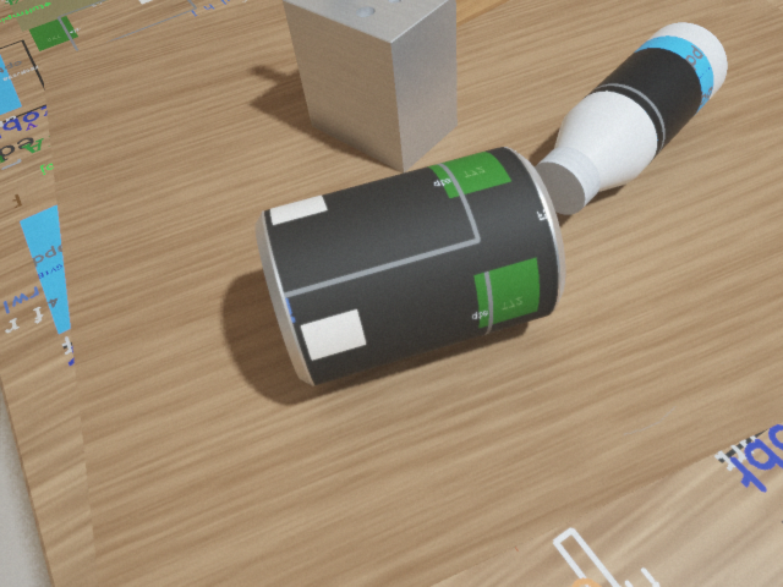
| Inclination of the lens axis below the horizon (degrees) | 53 deg |
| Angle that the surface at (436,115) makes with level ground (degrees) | 90 deg |
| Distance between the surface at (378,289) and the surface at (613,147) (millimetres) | 144 mm |
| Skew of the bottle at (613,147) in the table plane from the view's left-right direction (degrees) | 48 deg |
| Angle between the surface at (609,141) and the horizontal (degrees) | 37 deg |
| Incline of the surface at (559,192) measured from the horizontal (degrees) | 90 deg |
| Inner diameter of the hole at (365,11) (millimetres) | 9 mm |
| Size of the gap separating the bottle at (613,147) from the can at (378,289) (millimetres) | 24 mm |
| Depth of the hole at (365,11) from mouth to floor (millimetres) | 5 mm |
